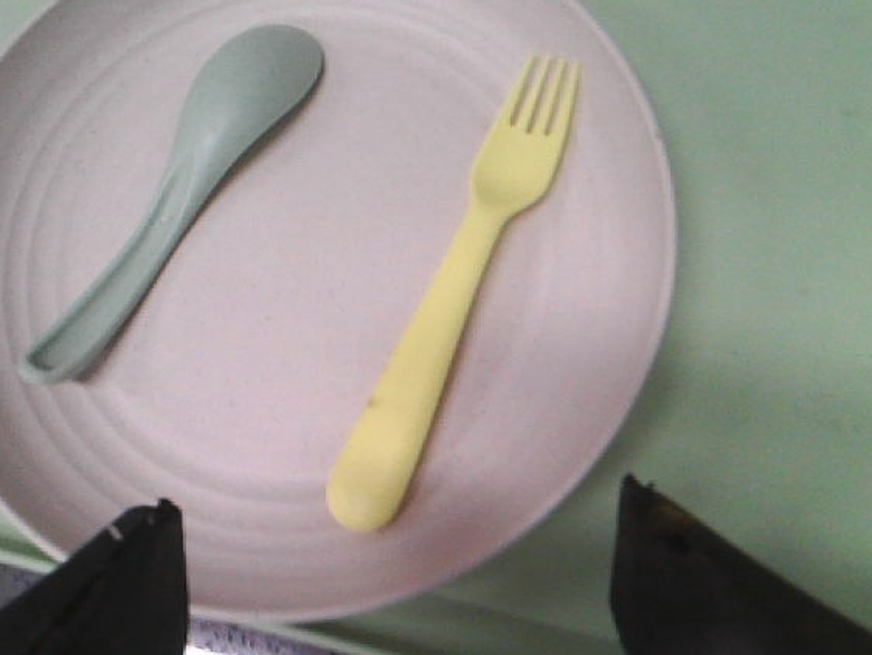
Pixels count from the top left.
### How far in the gripper's pointing direction does the plate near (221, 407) lie beyond the fingertips? Roughly is fine.
12 cm

### how far in front of the tool tip is the tray near (754, 426), along the approach
Roughly is fine.
11 cm

### In the approach direction, what's the distance between the fingertips and the spoon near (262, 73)? Roughly is fine.
17 cm

### distance camera the fork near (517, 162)
Roughly is fine.
25 cm

### Which way should you move, and how far in each direction, so you point directly at the fork? Roughly is fine.
right 4 cm, then up 4 cm

### How do I reposition the tool tip sideways and up or down so it's aimed at the spoon? Roughly is fine.
left 4 cm, then up 7 cm

